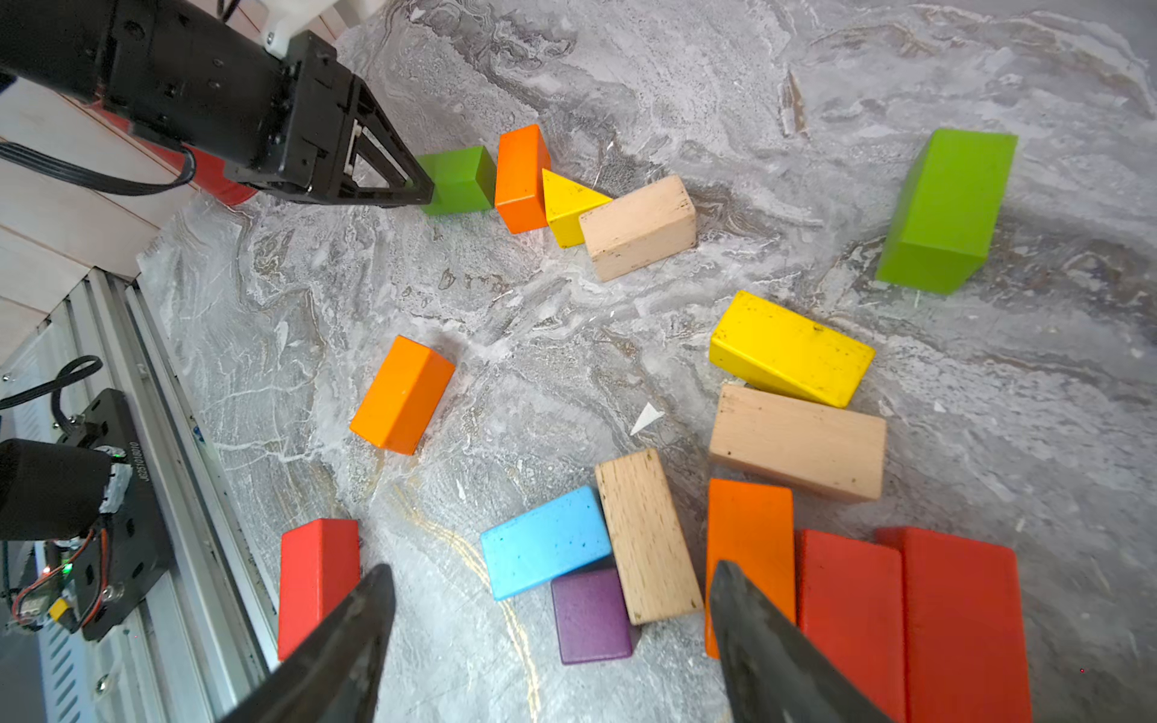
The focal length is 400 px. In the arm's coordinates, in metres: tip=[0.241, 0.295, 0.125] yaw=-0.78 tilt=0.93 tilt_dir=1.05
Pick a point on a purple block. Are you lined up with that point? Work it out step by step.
Purple block: at (592, 621)
Spot straight below the gripper: (621, 574)
Gap right in the picture ≈ -0.014 m
Gap up in the picture ≈ -0.016 m
Picture right, in the arm's axes = (cos(yaw), sin(yaw)) = (cos(-0.78), sin(-0.78)) = (0.711, -0.703)
Picture up, in the arm's axes = (-sin(yaw), cos(yaw)) = (0.703, 0.711)
Move = gap right × picture right + gap up × picture up = -0.014 × (0.711, -0.703) + (-0.016) × (0.703, 0.711) = (-0.021, -0.002) m
Target = tip + move = (0.241, 0.295) + (-0.021, -0.002) = (0.220, 0.293) m
Distance to move = √((-0.021)² + (-0.002)²) = 0.021 m
Lined up (within 0.02 m)? 0.021 ≥ 0.02, so no
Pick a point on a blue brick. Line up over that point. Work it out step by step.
Blue brick: at (556, 538)
Spot straight below the gripper: (621, 574)
Gap right in the picture ≈ -0.028 m
Gap up in the picture ≈ 0.013 m
Picture right, in the arm's axes = (cos(yaw), sin(yaw)) = (cos(-0.78), sin(-0.78)) = (0.711, -0.703)
Picture up, in the arm's axes = (-sin(yaw), cos(yaw)) = (0.703, 0.711)
Move = gap right × picture right + gap up × picture up = -0.028 × (0.711, -0.703) + 0.013 × (0.703, 0.711) = (-0.011, 0.029) m
Target = tip + move = (0.241, 0.295) + (-0.011, 0.029) = (0.230, 0.324) m
Distance to move = √((-0.011)² + 0.029²) = 0.031 m
Lined up to begin with (within 0.02 m)? 0.031 ≥ 0.02, so no
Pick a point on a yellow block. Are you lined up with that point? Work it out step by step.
Yellow block: at (797, 359)
Spot straight below the gripper: (621, 574)
Gap right in the picture ≈ 0.081 m
Gap up in the picture ≈ 0.079 m
Picture right, in the arm's axes = (cos(yaw), sin(yaw)) = (cos(-0.78), sin(-0.78)) = (0.711, -0.703)
Picture up, in the arm's axes = (-sin(yaw), cos(yaw)) = (0.703, 0.711)
Move = gap right × picture right + gap up × picture up = 0.081 × (0.711, -0.703) + 0.079 × (0.703, 0.711) = (0.113, -0.001) m
Target = tip + move = (0.241, 0.295) + (0.113, -0.001) = (0.354, 0.294) m
Distance to move = √(0.113² + (-0.001)²) = 0.113 m
Lined up (within 0.02 m)? 0.113 ≥ 0.02, so no
